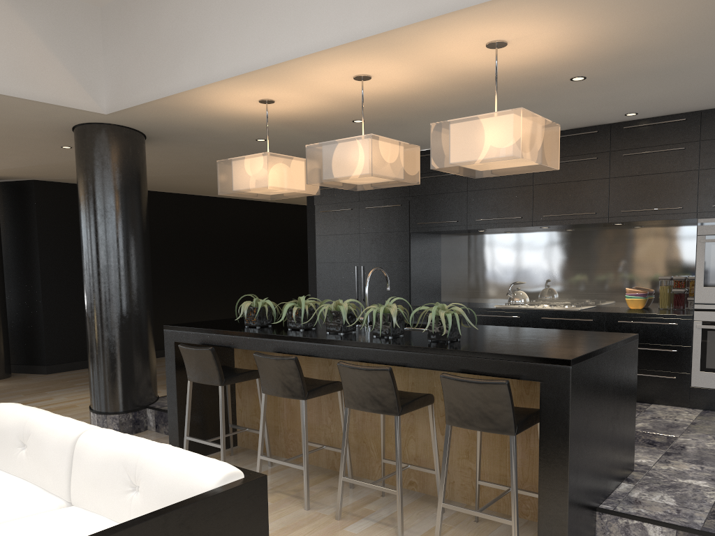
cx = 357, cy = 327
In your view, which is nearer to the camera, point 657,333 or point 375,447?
point 375,447

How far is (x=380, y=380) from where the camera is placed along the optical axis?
335 cm

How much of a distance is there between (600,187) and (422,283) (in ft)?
7.45

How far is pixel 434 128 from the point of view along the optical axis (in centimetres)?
346

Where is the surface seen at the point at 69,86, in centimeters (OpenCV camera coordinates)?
(-220, -184, 471)

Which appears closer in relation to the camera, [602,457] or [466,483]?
[602,457]

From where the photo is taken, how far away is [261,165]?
14.2ft

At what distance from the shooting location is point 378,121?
532cm

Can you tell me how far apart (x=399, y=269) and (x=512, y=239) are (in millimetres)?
1314

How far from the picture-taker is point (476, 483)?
356 centimetres

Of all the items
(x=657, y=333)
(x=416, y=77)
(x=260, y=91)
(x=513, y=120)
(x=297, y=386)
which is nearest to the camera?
(x=513, y=120)

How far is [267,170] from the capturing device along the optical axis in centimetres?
429

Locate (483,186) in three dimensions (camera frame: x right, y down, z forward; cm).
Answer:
(129, -144, 633)

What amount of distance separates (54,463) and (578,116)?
15.6 ft

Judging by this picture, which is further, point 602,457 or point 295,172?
point 295,172

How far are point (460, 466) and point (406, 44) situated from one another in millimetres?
2527

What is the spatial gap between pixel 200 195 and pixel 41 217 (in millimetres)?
2803

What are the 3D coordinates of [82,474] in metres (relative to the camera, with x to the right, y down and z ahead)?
(-1.18, 0.63, 2.64)

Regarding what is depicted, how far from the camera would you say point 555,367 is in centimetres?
285

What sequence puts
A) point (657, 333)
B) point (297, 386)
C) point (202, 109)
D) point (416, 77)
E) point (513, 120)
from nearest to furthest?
point (513, 120), point (297, 386), point (416, 77), point (202, 109), point (657, 333)

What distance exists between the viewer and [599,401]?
3.17 meters

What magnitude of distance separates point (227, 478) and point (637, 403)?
449cm

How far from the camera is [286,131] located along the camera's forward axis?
569 cm
